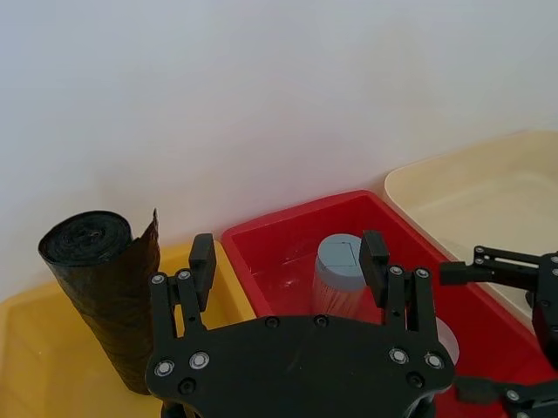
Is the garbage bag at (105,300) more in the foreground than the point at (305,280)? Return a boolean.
true
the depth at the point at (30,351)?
10.9 inches
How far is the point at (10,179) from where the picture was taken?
9.5 inches
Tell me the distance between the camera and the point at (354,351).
3.9 inches
